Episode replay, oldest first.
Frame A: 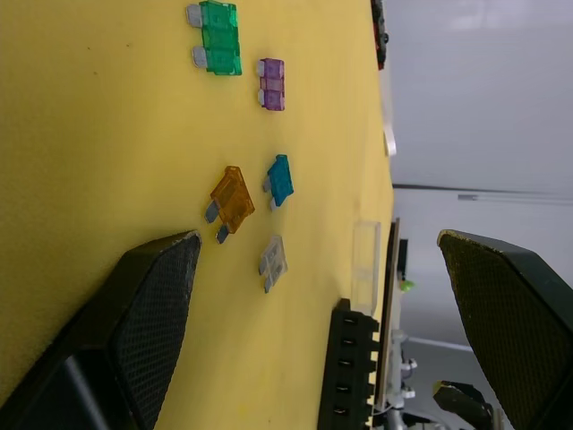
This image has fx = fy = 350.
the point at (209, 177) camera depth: 4.3 inches.
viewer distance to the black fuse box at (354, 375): 9.9 inches.
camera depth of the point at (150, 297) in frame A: 2.6 inches.
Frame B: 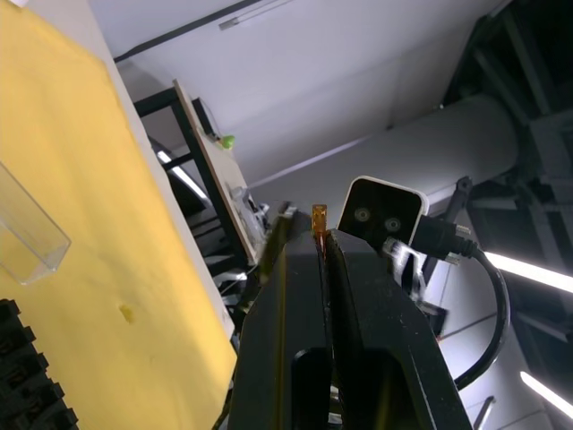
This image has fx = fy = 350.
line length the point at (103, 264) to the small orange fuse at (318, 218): 11.2 inches.
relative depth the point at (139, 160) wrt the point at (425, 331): 20.5 inches.
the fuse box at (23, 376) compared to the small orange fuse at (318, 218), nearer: The small orange fuse.
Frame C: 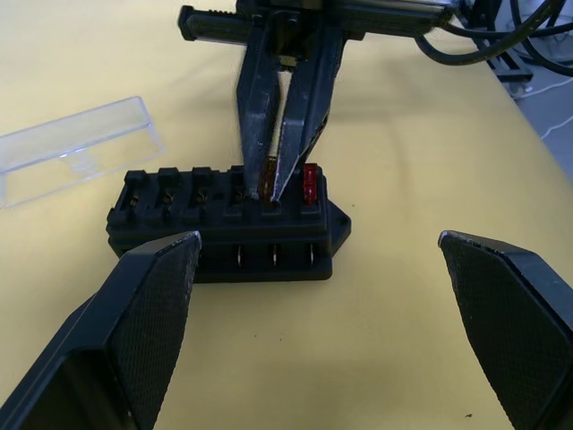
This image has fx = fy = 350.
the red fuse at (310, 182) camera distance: 5.4 inches.
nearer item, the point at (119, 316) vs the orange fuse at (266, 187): The point at (119, 316).
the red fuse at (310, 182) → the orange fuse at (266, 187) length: 0.7 inches.
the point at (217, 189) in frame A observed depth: 4.3 inches.
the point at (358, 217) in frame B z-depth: 7.6 inches.
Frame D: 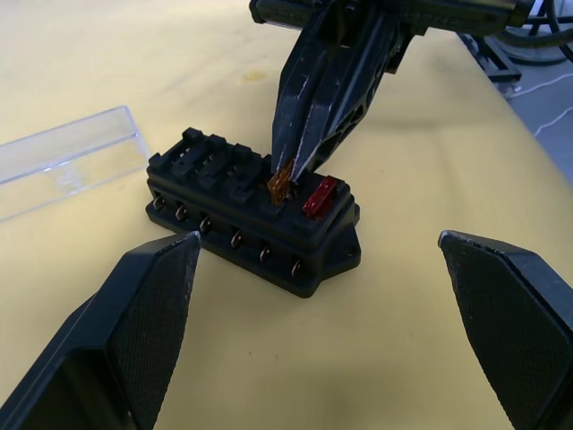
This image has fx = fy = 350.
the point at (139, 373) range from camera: 2.6 inches.
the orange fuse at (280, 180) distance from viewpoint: 5.1 inches.
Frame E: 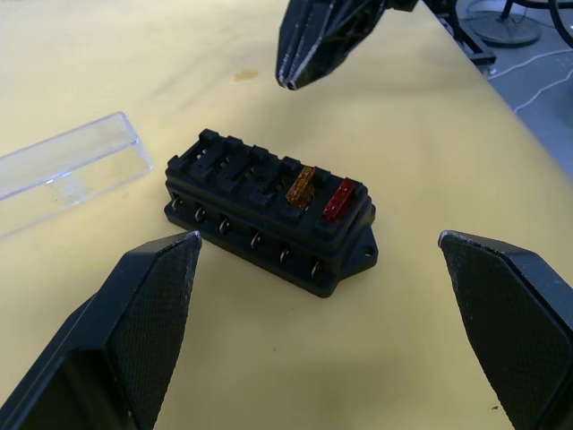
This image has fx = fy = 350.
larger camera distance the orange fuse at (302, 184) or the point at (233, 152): The point at (233, 152).
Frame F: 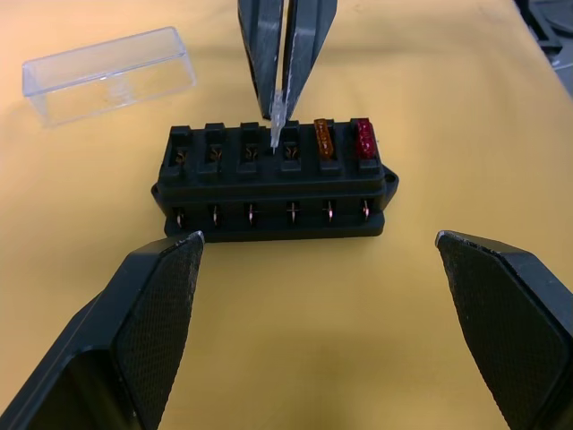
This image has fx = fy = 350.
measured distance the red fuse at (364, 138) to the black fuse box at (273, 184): 1.6 inches.
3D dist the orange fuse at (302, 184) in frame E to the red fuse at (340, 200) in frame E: 0.7 inches.
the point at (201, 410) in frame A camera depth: 4.1 inches.
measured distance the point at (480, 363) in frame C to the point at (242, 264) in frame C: 3.5 inches.
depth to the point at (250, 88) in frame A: 5.2 inches.
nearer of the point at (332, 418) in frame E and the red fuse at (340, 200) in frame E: The point at (332, 418) in frame E.
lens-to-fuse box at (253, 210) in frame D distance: 5.4 inches.
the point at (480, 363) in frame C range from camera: 3.3 inches.
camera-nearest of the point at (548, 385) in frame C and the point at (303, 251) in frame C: The point at (548, 385) in frame C.
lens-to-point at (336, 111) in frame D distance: 4.6 inches.
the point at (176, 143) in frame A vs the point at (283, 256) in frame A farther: The point at (283, 256) in frame A.
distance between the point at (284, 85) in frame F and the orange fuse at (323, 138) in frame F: 1.0 inches.
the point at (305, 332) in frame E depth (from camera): 5.5 inches.
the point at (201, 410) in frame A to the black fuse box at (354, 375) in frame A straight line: 6.9 inches.
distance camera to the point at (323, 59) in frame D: 4.9 inches.
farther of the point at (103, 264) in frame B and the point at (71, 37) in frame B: The point at (71, 37) in frame B.
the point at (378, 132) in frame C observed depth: 8.4 inches.
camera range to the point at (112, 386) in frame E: 2.3 inches.
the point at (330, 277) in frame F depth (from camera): 5.4 inches.
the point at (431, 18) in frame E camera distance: 12.4 inches.
